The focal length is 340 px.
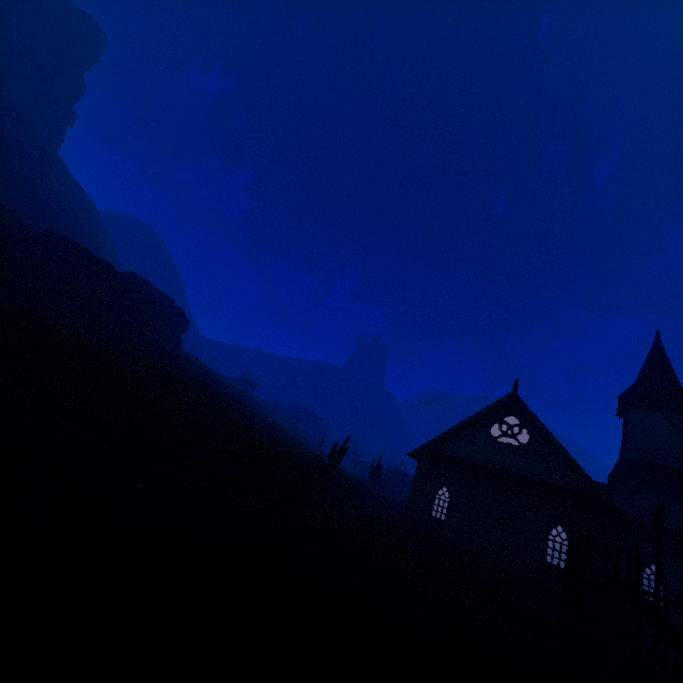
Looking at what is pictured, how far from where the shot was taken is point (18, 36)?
50156 millimetres

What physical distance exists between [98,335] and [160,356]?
467 centimetres

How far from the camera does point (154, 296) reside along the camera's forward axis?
1586 inches

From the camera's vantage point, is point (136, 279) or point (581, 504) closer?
point (581, 504)

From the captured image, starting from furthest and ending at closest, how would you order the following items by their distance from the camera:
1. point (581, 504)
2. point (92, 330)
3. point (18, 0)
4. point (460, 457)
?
point (18, 0)
point (92, 330)
point (460, 457)
point (581, 504)

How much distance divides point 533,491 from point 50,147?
241 feet

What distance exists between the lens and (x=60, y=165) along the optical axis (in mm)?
51562

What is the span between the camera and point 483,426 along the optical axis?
21.5m

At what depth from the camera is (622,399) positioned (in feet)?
77.6

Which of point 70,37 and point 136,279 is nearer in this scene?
point 136,279

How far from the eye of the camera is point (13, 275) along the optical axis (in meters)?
21.4

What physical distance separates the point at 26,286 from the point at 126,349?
7063 millimetres

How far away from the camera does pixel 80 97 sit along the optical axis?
57.1m

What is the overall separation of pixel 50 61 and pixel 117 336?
2320 inches

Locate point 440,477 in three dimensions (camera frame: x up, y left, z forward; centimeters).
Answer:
(-852, -618, 2139)

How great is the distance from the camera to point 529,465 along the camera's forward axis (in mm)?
19141

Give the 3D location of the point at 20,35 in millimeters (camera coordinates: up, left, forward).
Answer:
(45073, 47276, 50344)

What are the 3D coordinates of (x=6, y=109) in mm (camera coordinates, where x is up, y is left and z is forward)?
(29205, 42096, 42969)

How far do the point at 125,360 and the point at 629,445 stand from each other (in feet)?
106

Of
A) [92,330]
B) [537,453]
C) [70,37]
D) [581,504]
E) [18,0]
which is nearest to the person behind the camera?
[581,504]

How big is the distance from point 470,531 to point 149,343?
95.9ft

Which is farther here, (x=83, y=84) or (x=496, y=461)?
(x=83, y=84)

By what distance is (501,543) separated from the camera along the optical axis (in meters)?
18.2
